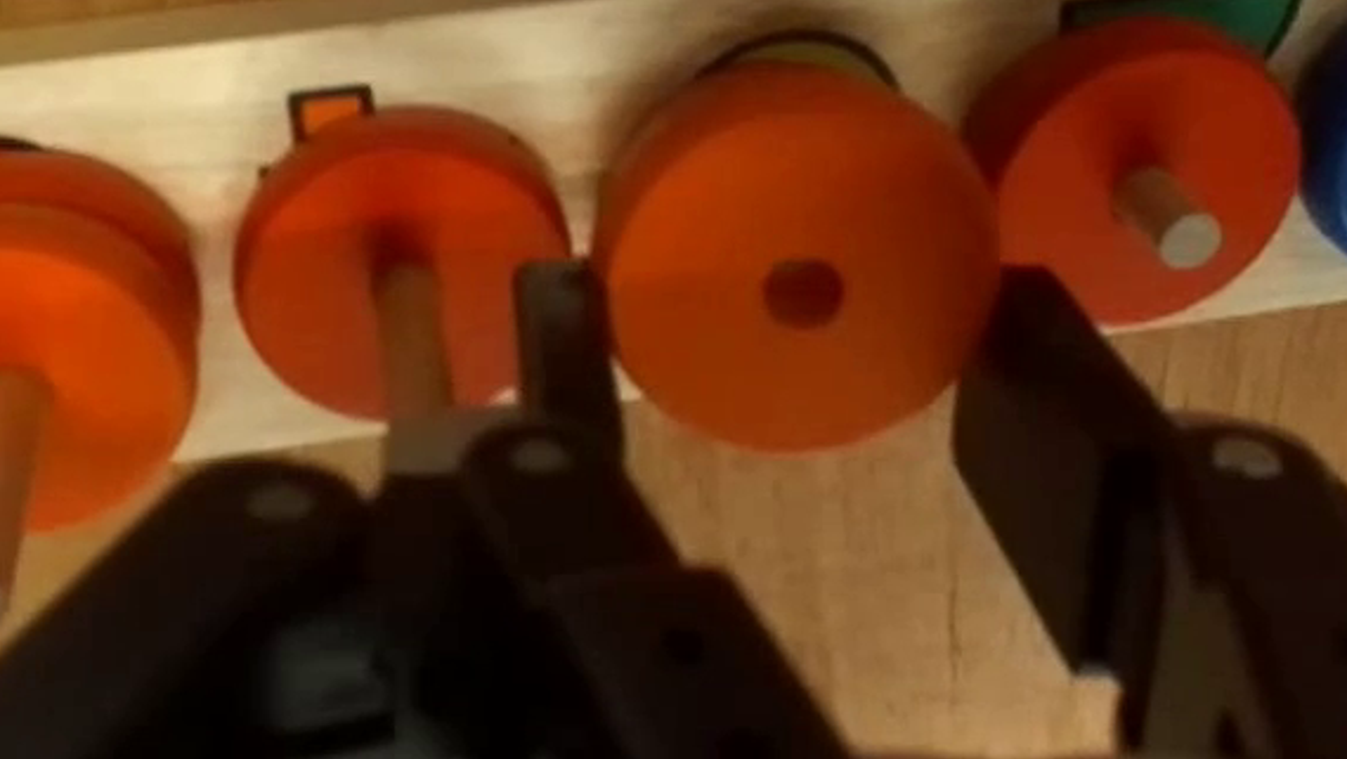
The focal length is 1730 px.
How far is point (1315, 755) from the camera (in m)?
0.088
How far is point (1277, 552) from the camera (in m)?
0.110
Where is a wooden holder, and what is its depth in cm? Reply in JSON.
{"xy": [542, 57], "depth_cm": 18.4}
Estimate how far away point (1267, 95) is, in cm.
18.2
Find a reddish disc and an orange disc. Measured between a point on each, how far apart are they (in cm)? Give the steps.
Reddish disc: at (1085, 119), depth ≈ 18.1 cm
Orange disc: at (317, 270), depth ≈ 18.3 cm
Gap in the image plane ≈ 8.2 cm
Depth gap = 18.3 - 18.1 = 0.2 cm
Distance = √(gap in the image plane² + depth gap²) = √(8.2² + 0.2²) = 8.2 cm
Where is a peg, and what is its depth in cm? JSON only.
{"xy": [412, 341], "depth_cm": 17.2}
